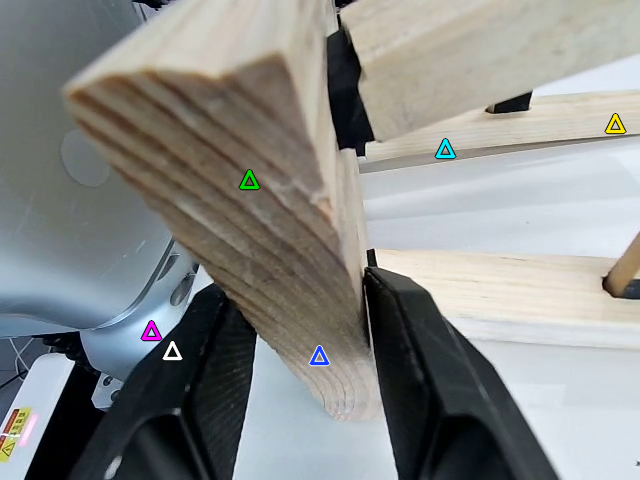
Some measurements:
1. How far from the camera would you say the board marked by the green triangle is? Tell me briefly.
Roughly 5.2 centimetres.
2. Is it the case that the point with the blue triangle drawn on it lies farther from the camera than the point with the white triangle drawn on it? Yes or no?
yes
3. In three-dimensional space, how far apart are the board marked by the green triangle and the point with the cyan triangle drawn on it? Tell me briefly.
Close to 24.1 centimetres.
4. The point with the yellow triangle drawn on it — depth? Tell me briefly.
Roughly 22.3 centimetres from the viewpoint.
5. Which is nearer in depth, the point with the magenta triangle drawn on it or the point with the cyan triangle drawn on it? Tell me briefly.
The point with the magenta triangle drawn on it.
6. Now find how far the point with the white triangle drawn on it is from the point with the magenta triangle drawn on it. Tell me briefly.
Somewhere around 16.1 centimetres.
